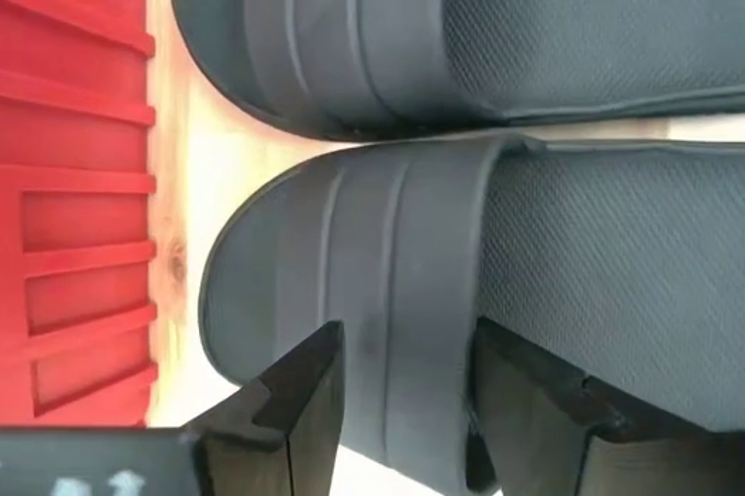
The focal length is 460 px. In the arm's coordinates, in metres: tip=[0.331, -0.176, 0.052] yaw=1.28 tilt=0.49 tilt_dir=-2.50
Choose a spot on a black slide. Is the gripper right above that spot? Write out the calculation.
Black slide: at (627, 248)
Spot straight below the gripper: (410, 340)
Gap right in the picture: about 0.049 m
Gap up in the picture: about 0.022 m
Picture right, in the arm's axes = (cos(yaw), sin(yaw)) = (cos(1.28), sin(1.28)) = (0.287, 0.958)
Picture up, in the arm's axes = (-sin(yaw), cos(yaw)) = (-0.958, 0.287)
Move = gap right * picture right + gap up * picture up = 0.049 * (0.287, 0.958) + 0.022 * (-0.958, 0.287) = (-0.007, 0.053) m
New position = tip + move = (0.331, -0.176) + (-0.007, 0.053) = (0.324, -0.123) m
Distance to move = sqrt((-0.007)^2 + 0.053^2) = 0.053 m
Lined up (within 0.02 m)? 0.053 >= 0.02, so no
